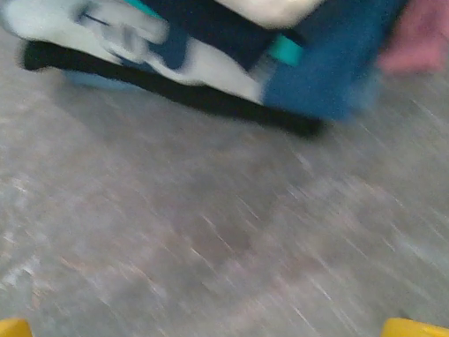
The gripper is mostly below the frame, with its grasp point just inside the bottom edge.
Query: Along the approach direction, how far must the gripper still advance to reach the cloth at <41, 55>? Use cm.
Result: 19.2 cm
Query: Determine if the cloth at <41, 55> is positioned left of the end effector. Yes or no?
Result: yes
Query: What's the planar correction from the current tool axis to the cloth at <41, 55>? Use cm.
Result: 11.5 cm left / 6.3 cm up
